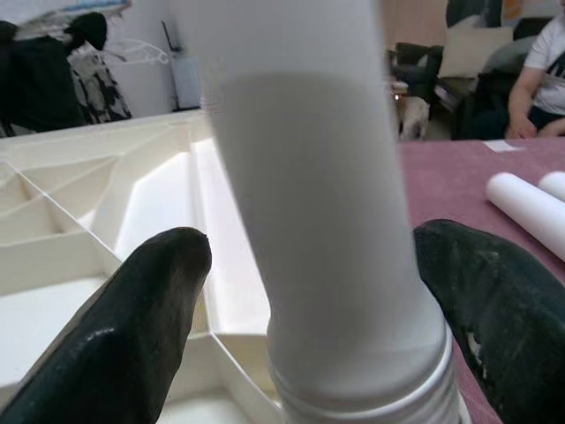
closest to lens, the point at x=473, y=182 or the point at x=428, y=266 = The point at x=428, y=266
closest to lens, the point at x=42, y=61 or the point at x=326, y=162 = The point at x=326, y=162
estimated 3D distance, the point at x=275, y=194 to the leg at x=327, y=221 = 0.4 inches
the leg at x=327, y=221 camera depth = 2.5 inches
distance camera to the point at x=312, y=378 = 2.9 inches
